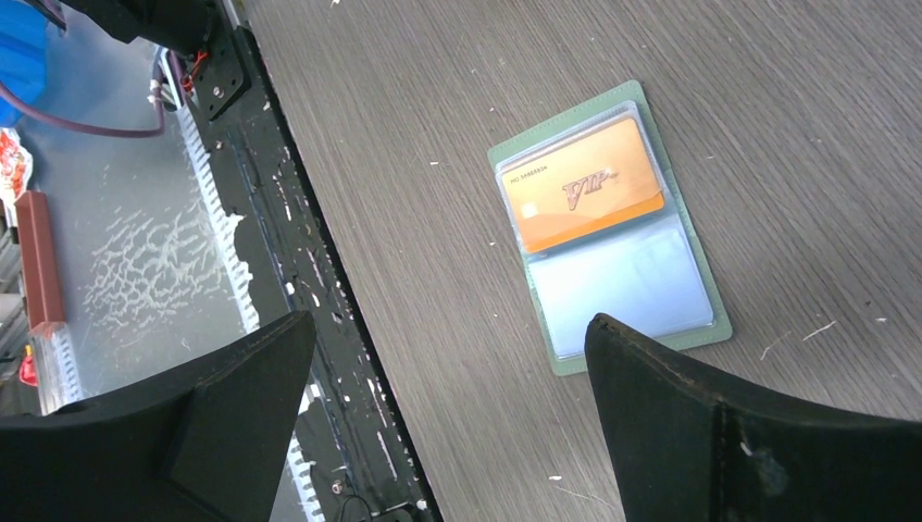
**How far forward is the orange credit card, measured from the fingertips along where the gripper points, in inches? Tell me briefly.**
About 5.2 in.

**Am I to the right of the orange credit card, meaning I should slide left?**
no

